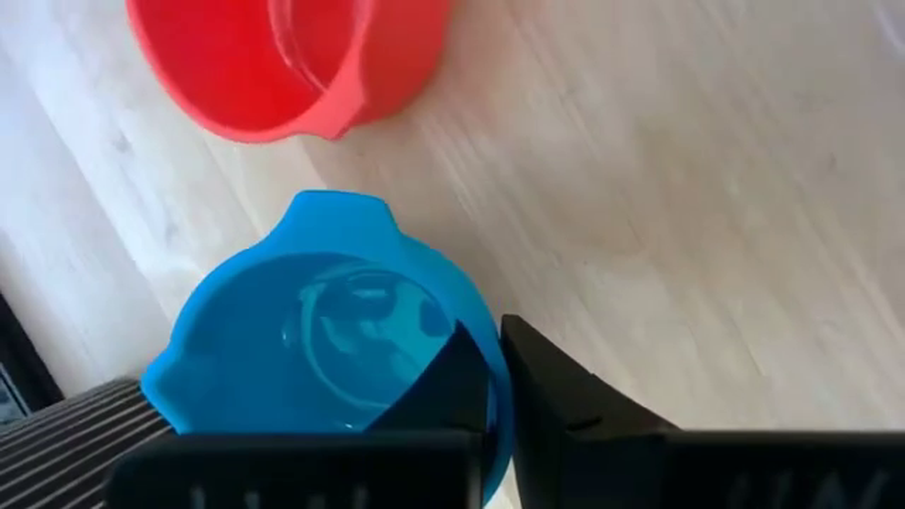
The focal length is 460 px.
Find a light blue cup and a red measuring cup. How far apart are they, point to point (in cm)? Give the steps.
Light blue cup: at (316, 323), depth ≈ 12.4 cm
Red measuring cup: at (277, 68), depth ≈ 15.1 cm
Difference across the image ≈ 8.3 cm
Depth difference = 15.1 - 12.4 = 2.7 cm
Straight-line distance = √(difference across the image² + depth difference²) = √(8.3² + 2.7²) = 8.7 cm
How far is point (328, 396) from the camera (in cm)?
12.4
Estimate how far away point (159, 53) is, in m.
0.119
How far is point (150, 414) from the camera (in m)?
0.255
